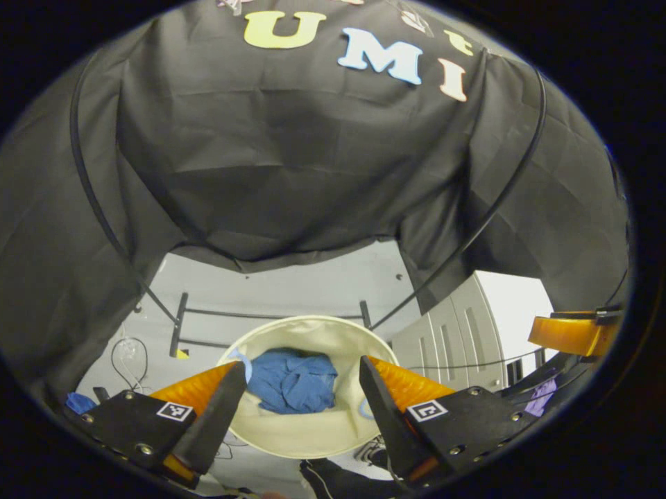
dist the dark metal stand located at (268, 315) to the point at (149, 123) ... 113.0 centimetres
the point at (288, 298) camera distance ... 108.6 centimetres
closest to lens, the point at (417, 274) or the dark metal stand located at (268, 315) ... the dark metal stand located at (268, 315)
